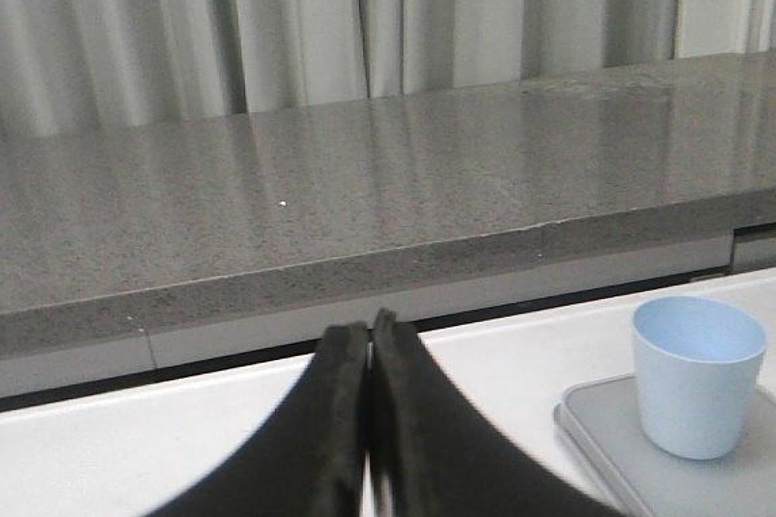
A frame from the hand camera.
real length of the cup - 0.100 m
